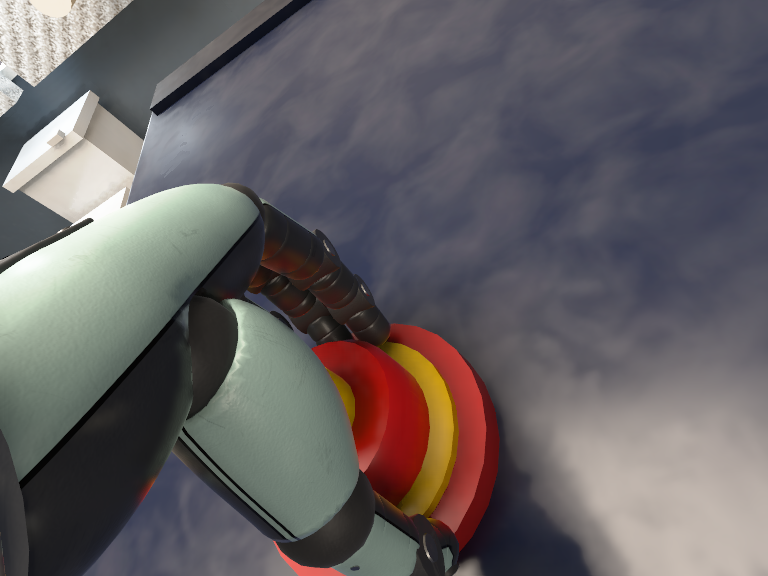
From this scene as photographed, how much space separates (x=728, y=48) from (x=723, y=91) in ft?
0.079

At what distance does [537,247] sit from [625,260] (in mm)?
35

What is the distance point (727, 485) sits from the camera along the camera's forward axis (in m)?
0.144

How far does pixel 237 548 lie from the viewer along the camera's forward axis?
221 millimetres

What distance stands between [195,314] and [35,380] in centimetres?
3.0

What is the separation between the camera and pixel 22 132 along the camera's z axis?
2122 mm

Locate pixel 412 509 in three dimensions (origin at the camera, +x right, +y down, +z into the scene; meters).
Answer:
(0.009, 0.071, 0.169)

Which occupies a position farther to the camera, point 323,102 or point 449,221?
point 323,102

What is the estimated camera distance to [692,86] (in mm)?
215

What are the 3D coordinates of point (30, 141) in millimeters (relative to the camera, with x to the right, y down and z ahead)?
(-1382, -573, 2060)

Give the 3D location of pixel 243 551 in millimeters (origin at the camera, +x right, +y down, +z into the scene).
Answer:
(-58, 109, 218)

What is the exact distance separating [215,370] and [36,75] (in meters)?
2.159

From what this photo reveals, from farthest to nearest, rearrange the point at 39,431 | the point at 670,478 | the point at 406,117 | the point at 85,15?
1. the point at 85,15
2. the point at 406,117
3. the point at 670,478
4. the point at 39,431

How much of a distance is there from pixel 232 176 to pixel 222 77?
0.575ft

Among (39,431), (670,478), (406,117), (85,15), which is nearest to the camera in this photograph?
(39,431)

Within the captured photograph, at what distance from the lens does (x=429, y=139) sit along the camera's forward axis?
0.290m

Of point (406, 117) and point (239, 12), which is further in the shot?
point (239, 12)

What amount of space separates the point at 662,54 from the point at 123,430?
25.8cm

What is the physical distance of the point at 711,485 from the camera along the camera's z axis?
146mm

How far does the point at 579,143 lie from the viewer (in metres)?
0.232

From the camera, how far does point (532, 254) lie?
21.6 cm

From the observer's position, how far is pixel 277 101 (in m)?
0.419

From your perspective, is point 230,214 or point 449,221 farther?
point 449,221
